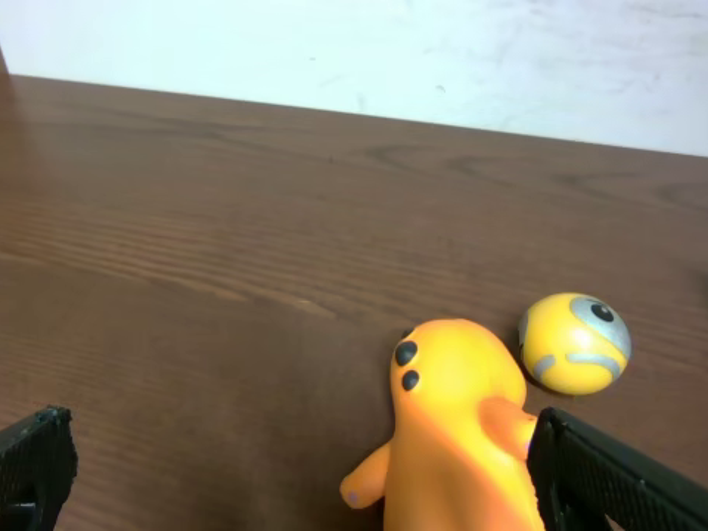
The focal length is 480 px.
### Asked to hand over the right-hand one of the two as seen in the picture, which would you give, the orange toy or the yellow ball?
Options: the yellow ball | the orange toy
the yellow ball

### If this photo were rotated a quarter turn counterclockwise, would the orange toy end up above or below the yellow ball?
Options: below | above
below

